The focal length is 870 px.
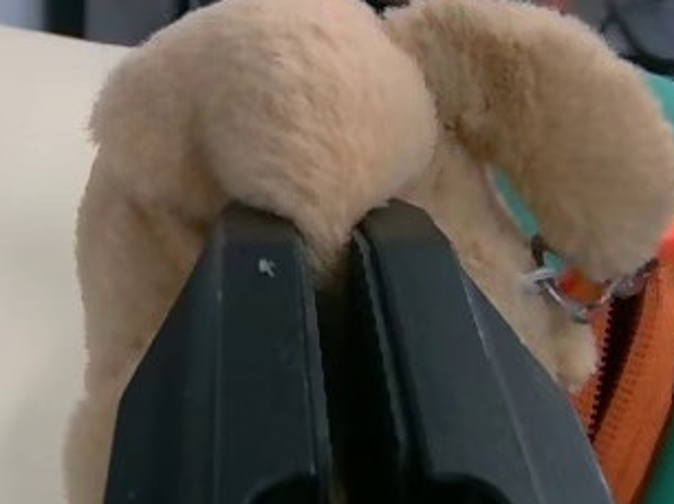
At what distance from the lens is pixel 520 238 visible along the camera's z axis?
12.0 centimetres

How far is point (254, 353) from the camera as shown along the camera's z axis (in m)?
0.07

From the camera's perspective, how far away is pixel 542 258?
0.395ft

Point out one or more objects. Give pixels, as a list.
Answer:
- small metal ring (562, 282)

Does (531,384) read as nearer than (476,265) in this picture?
Yes

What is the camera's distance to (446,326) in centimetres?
7.3

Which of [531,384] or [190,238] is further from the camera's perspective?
[190,238]

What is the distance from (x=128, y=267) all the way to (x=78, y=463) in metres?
0.03

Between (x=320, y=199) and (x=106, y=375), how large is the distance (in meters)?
0.05

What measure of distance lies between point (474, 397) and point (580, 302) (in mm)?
61

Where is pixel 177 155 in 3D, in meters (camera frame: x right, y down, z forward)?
(-0.018, -0.011, 0.095)

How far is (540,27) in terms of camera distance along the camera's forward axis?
11.2 centimetres

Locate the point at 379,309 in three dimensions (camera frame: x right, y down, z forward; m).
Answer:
(0.003, 0.005, 0.074)

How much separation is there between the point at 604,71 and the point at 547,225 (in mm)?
21

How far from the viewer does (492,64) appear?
11.1 cm

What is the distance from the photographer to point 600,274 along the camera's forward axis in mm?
116

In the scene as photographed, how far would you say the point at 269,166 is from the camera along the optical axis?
86 mm

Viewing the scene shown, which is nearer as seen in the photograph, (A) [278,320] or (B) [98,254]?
(A) [278,320]
